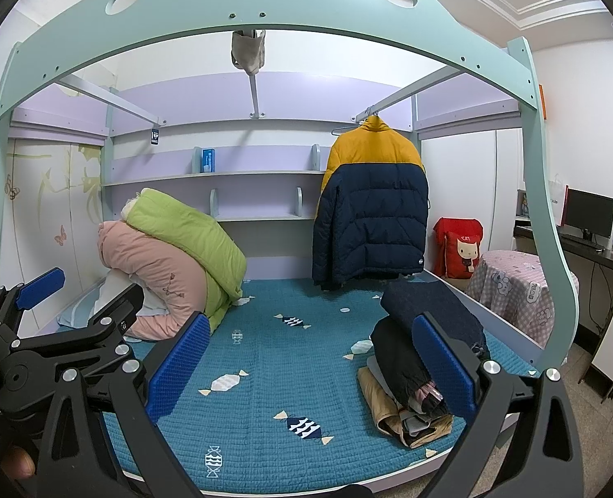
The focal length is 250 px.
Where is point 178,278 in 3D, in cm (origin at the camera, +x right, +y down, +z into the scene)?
(-44.5, 10.4, 79.9)

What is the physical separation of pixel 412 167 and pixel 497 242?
126.7 cm

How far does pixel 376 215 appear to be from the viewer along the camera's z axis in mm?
1108

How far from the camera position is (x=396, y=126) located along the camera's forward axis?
52.19 inches

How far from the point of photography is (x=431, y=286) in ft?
2.027

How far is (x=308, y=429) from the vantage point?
49.7 cm

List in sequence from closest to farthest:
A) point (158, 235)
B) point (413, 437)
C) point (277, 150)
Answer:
point (413, 437) → point (158, 235) → point (277, 150)

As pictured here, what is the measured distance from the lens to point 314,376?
0.693m

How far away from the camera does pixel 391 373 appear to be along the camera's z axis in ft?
1.597

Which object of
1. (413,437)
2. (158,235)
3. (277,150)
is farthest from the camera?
(277,150)

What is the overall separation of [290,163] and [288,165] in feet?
0.052

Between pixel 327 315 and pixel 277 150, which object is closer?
pixel 327 315

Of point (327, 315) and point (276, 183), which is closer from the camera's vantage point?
point (327, 315)

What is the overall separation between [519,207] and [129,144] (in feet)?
9.310

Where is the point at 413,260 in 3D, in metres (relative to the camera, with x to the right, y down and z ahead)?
(0.502, 0.055, 1.116)

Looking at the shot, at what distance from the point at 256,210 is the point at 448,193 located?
1278mm

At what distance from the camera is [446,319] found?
0.491 metres

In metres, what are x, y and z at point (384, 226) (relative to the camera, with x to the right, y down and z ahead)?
(0.353, -0.100, 1.115)

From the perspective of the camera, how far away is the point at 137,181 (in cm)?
112.9

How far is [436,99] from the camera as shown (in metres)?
1.047

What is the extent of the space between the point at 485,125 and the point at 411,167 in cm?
42.1

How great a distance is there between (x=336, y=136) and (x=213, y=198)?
2.429 feet
